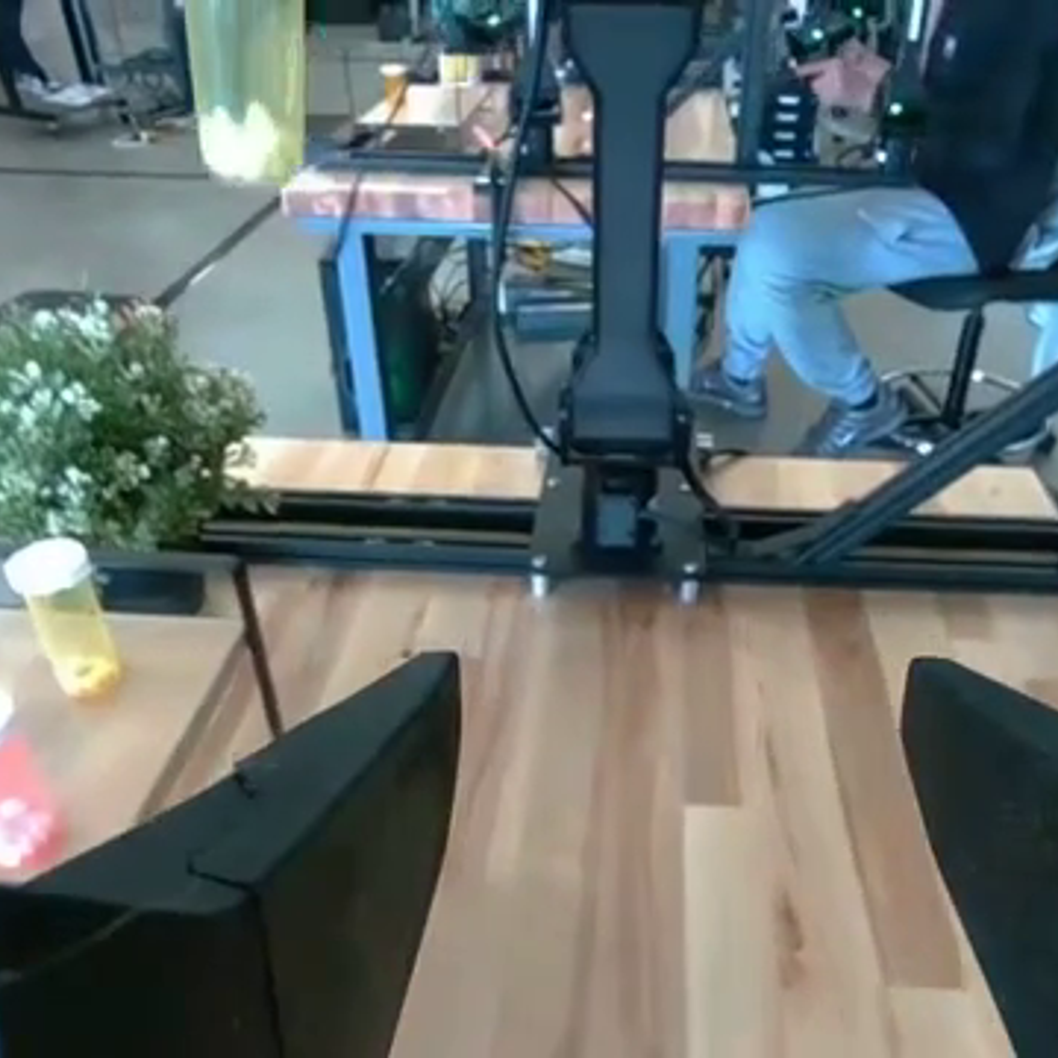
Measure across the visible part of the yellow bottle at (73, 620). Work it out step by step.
Real span ≈ 6.4 cm
Edges: (35, 544), (107, 689)
Span in pixels = √((107 - 35)² + (689 - 544)²) = 162 px
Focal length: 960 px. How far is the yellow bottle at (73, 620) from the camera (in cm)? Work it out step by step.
Distance = focal length × real span / span in pixels = 960 × 6.4 / 162 = 37.9 cm
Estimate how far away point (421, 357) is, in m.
2.19
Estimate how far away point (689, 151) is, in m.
1.68
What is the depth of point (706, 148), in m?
1.70
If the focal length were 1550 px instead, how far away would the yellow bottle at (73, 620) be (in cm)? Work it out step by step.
Distance = focal length × real span / span in pixels = 1550 × 6.4 / 162 = 61.2 cm
